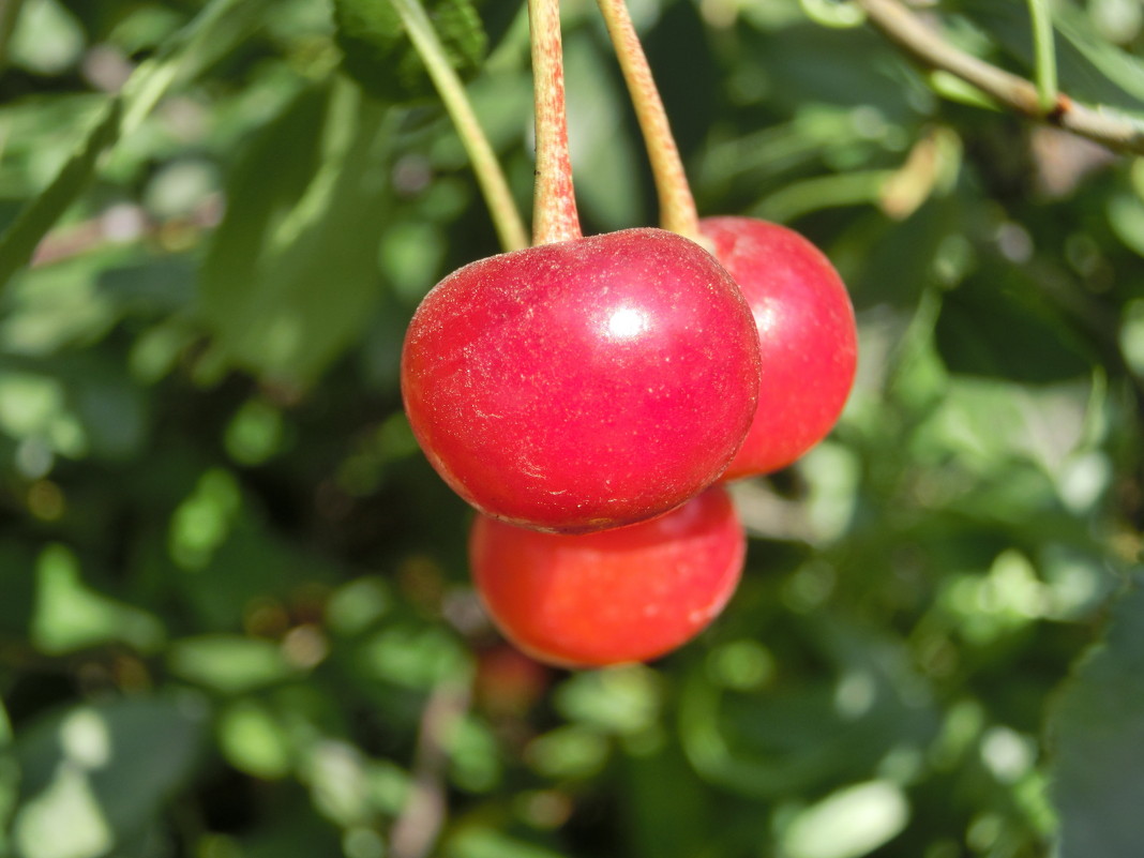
### Not the pixel distance, the real one: how far is the ripe cherry at (584, 380) from pixel (804, 320)? [cm] A rough figure will do.
2cm

### does the ripe cherry at (584, 380) sit further than 8cm away from the lens
yes

### I want to know how far pixel (597, 388) is from the camera. [cm] A rough figure will do.
10cm

### which is nearer, pixel (614, 212) or pixel (804, 320)
pixel (804, 320)

### Camera-to-pixel (732, 346) range? [cm] A rough figure will do.
10cm

